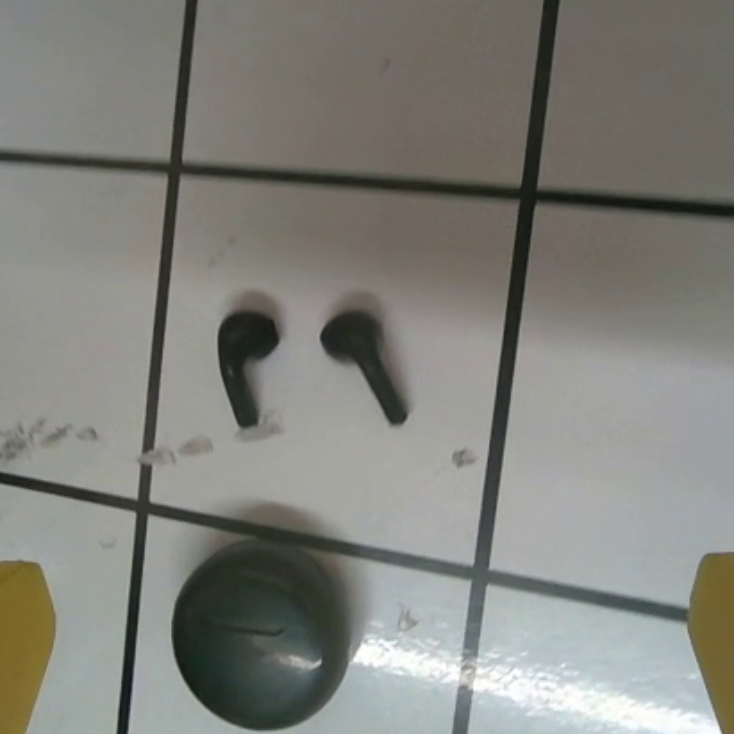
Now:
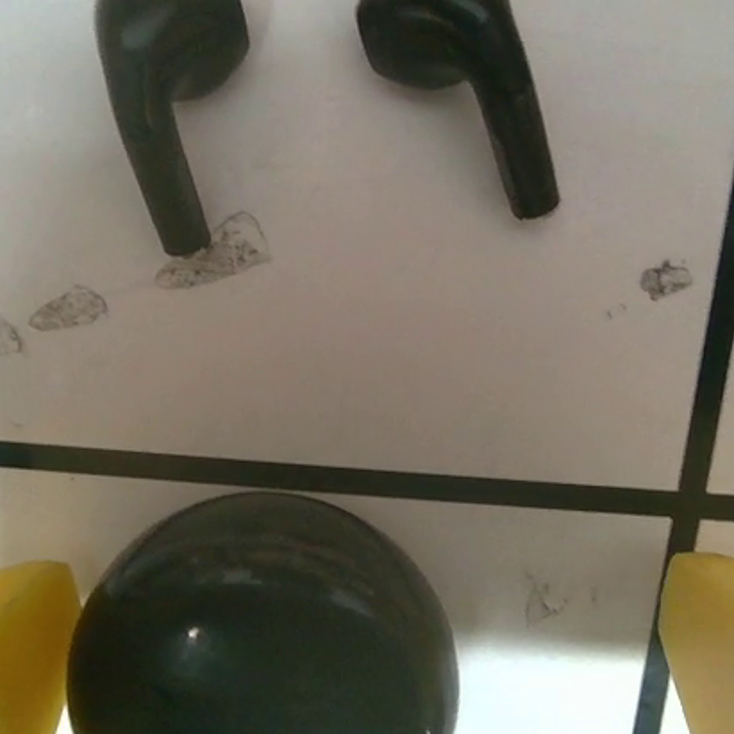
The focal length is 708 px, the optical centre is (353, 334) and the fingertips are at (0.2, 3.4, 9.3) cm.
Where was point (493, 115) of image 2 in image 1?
[368, 382]
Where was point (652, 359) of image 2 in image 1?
[458, 496]
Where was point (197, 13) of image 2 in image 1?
[256, 332]
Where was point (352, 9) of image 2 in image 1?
[322, 329]
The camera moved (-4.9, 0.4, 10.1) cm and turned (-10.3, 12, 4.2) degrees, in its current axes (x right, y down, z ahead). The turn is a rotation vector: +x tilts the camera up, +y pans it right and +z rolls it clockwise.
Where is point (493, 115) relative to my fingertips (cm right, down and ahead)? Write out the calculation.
Same point in image 1: (368, 382)
Lens distortion: small
Without the rotation = (368, 382) rotated by (10.3, -12, -4.2) degrees = (216, 258)
Parallax in x = 216 − 493 = -277 px
Pixels from centre = 216 − 353 = -137 px
Depth = (focal length × move right − pixels from centre × move ahead) ÷ parallax = (708 × (-4.9) − (-137) × 10.1) ÷ (-277) = (-3469.2 − (-1383.7)) ÷ (-277) = -2085.5 ÷ (-277) = 7.5 cm
Right of the camera = (x − centre x) × depth ÷ focal length = (493 − 353) × 7.5 ÷ 708 = 1.5 cm
Down from the camera = (y − centre y) × depth ÷ focal length = (115 − 334) × 7.5 ÷ 708 = -2.3 cm
From the fingertips = (right, down, depth) − fingertips = (1.5, -2.3, 7.5) − (0.2, 3.4, 9.3) = (1.3, -5.7, -1.8) cm
Would closing now pinch that exact spot? no
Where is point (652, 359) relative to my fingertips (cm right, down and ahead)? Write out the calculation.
Same point in image 1: (458, 496)
Lens distortion: small
Without the rotation = (458, 496) rotated by (10.3, -12, -4.2) degrees = (315, 362)
Parallax in x = 315 − 652 = -337 px
Pixels from centre = 315 − 353 = -38 px
Depth = (focal length × move right − pixels from centre × move ahead) ÷ parallax = (708 × (-4.9) − (-38) × 10.1) ÷ (-337) = (-3469.2 − (-383.8)) ÷ (-337) = -3085.4 ÷ (-337) = 9.2 cm
Right of the camera = (x − centre x) × depth ÷ focal length = (652 − 353) × 9.2 ÷ 708 = 3.9 cm
Down from the camera = (y − centre y) × depth ÷ focal length = (359 − 334) × 9.2 ÷ 708 = 0.3 cm
From the fingertips = (right, down, depth) − fingertips = (3.9, 0.3, 9.2) − (0.2, 3.4, 9.3) = (3.7, -3.1, -0.1) cm
Would closing now pinch that exact spot? no
